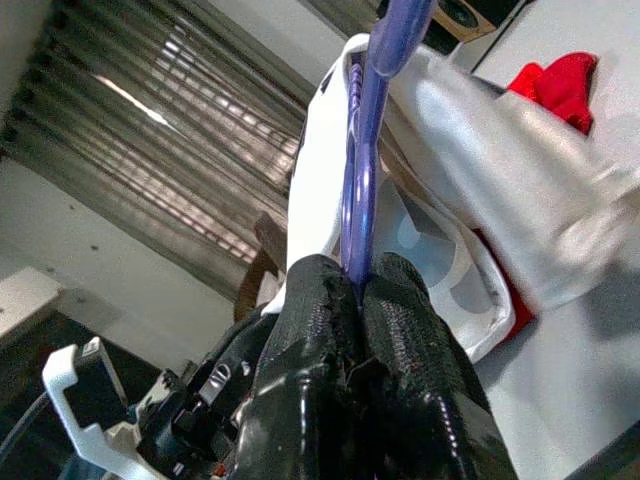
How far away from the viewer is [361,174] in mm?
85

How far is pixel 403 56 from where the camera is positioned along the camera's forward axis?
0.074 metres

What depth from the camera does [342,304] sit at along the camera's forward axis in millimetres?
70

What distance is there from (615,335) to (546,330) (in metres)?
0.042

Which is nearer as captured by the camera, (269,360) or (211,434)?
(269,360)

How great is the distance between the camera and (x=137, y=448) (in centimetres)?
22.9

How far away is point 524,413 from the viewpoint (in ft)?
0.768

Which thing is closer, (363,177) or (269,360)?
(269,360)

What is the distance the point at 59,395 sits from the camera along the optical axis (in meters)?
0.209

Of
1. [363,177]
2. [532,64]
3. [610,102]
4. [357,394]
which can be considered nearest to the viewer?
[357,394]

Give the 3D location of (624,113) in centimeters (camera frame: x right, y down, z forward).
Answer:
(24.0, -9.9, 32.0)

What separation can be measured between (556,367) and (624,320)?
0.144ft

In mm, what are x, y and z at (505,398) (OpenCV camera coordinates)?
(115, 99, 251)

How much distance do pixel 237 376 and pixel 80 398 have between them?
8.1cm

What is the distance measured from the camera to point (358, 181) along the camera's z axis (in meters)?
0.085

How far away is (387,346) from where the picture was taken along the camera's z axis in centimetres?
6.3

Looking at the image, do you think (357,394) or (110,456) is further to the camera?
(110,456)

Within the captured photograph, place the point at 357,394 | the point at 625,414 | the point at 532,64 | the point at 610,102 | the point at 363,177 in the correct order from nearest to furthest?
the point at 357,394 → the point at 363,177 → the point at 625,414 → the point at 610,102 → the point at 532,64

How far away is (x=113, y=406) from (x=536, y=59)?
598 mm

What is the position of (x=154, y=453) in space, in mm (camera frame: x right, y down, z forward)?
(-93, 121, 229)

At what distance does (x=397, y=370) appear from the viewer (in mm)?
59

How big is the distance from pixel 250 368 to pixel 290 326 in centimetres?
18.7

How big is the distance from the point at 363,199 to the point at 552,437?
204mm
